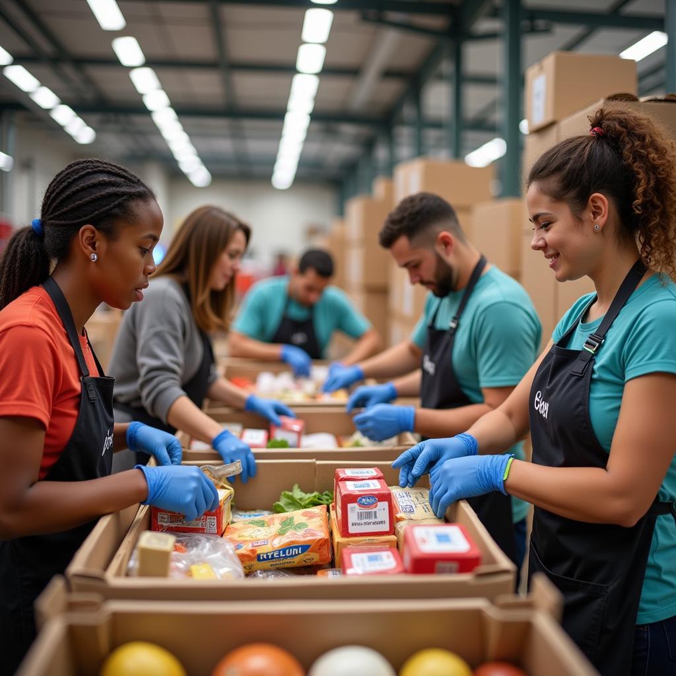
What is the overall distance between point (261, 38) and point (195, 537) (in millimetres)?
6576

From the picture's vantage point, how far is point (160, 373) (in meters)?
2.06

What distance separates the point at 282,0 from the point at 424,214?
3.92 metres

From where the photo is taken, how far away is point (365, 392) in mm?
2529

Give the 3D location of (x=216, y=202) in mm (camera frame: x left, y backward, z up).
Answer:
(3604, -17797, 4015)

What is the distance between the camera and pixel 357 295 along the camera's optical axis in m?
6.75

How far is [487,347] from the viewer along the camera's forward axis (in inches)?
81.0

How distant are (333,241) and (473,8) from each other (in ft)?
13.2

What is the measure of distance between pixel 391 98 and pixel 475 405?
7.99 meters

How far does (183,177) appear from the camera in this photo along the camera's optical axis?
58.7ft

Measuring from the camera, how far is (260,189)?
18.0 m

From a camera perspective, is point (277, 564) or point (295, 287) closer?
point (277, 564)

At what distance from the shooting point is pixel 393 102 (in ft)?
30.6

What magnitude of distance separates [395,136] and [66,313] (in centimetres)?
965

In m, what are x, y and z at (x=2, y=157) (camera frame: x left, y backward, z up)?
(5.60, -10.05, 3.02)

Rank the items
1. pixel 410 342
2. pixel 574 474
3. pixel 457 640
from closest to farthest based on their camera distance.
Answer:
pixel 457 640
pixel 574 474
pixel 410 342

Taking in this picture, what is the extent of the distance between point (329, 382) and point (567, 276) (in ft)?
6.05

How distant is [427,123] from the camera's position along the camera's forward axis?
10.2 meters

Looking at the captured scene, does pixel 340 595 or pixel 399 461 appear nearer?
pixel 340 595

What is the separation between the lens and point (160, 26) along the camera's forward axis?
6375 mm

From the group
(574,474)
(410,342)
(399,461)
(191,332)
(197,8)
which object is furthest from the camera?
(197,8)

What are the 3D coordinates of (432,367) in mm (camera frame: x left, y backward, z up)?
(-370, -2348, -115)
